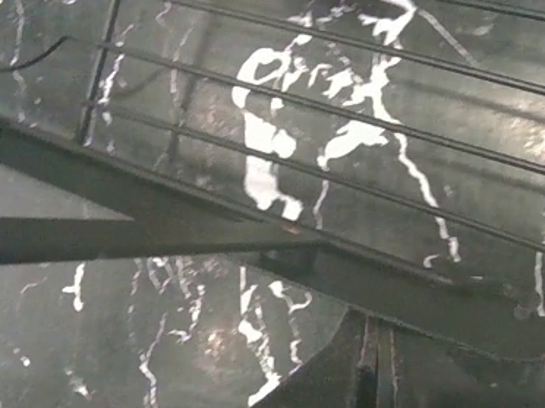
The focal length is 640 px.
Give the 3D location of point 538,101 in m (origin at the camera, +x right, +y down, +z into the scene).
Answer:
(0.072, -0.028, 0.164)

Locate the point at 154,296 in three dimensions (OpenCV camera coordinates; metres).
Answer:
(-0.038, 0.031, 0.221)

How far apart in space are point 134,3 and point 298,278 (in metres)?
0.112

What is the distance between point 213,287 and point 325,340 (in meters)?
0.041

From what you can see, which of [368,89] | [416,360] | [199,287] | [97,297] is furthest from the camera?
[97,297]

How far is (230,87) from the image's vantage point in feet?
0.688

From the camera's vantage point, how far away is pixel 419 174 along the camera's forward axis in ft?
0.588

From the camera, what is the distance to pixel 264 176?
0.203 m

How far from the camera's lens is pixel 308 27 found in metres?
0.197

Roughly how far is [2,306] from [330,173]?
0.453 feet

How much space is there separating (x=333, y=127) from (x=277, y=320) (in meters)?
0.062

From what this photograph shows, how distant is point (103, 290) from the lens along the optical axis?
23.1 cm

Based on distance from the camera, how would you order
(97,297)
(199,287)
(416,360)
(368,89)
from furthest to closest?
(97,297) > (199,287) > (368,89) > (416,360)

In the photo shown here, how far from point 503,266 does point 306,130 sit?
7.2 cm

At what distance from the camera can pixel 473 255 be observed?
0.171 metres

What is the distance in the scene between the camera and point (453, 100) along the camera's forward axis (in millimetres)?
175

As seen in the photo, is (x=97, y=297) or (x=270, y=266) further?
(x=97, y=297)

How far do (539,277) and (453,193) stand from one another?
3.3 cm

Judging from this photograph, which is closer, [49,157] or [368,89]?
[368,89]

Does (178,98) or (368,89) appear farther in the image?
(178,98)

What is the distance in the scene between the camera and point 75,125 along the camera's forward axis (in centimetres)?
23.9

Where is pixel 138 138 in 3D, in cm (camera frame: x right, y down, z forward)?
(-4.4, -2.2, 22.6)

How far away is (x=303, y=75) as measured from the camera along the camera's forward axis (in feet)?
0.649
